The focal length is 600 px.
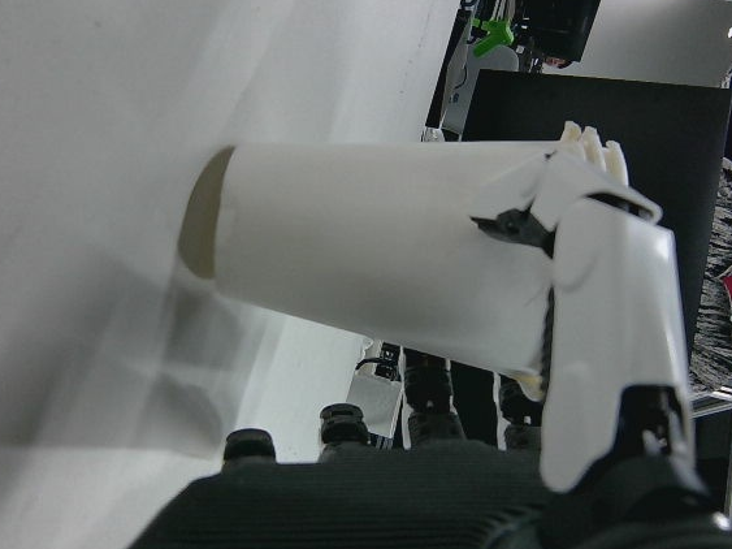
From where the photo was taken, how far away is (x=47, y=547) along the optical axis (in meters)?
0.157

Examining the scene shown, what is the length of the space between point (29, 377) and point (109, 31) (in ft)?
0.262

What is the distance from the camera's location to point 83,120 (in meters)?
0.135

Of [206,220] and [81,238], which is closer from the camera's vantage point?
[81,238]

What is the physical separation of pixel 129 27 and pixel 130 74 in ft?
0.035

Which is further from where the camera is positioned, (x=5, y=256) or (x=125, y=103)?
(x=125, y=103)

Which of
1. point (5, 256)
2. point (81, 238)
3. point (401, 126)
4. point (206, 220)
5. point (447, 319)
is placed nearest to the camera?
point (5, 256)

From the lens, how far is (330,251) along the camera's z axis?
0.586 feet

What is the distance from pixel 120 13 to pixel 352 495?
0.118 meters

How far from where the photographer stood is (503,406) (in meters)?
0.183

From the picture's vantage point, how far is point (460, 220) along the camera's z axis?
158mm

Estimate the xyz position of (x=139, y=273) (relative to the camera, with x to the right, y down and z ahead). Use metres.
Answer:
(-0.063, 0.000, 0.170)

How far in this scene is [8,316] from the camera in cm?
12.6

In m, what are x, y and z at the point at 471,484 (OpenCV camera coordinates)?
(0.015, 0.031, 0.087)

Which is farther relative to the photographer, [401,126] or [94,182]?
[401,126]

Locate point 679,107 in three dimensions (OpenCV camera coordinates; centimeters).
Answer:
(37.6, -20.1, 71.8)

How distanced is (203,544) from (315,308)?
0.116m

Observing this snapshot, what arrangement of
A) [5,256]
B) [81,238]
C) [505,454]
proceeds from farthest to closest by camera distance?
[81,238] > [5,256] > [505,454]

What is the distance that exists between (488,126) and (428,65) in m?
0.251

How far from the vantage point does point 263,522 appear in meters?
0.082

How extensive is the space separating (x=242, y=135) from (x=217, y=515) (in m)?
0.154

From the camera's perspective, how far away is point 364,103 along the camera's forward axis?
0.361 metres

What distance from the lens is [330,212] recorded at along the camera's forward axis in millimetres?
178
